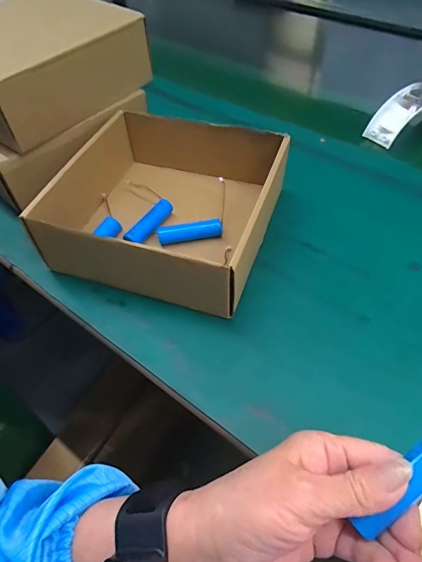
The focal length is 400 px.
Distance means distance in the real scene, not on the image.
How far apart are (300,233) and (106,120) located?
0.824 ft

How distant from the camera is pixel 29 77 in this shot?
365 millimetres

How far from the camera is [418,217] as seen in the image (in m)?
0.429

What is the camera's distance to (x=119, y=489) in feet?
0.862

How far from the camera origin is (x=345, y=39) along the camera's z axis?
1.541 m

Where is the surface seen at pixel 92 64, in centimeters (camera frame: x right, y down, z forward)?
(-11.9, -21.8, 40.0)

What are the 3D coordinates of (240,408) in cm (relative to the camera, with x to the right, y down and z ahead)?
(2.4, 10.1, 31.5)

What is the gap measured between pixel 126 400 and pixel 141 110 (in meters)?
0.638

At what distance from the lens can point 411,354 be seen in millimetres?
328

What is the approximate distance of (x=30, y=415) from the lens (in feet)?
2.990

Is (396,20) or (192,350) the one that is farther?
(396,20)

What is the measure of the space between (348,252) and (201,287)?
0.545 ft

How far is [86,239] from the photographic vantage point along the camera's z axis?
1.129 feet

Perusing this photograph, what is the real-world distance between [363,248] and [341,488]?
261 mm

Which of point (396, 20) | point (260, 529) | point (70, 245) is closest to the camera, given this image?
point (260, 529)

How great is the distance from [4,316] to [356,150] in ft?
3.252

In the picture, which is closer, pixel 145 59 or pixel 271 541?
pixel 271 541

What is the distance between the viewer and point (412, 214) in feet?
1.412

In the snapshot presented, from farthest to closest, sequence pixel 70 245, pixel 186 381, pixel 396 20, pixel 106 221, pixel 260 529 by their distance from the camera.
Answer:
pixel 396 20 > pixel 106 221 > pixel 70 245 > pixel 186 381 > pixel 260 529

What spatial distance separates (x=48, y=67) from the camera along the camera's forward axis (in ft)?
1.223

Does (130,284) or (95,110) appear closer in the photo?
(130,284)

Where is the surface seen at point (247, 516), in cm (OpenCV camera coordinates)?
(1.8, 11.7, 19.7)

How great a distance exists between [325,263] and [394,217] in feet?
0.342
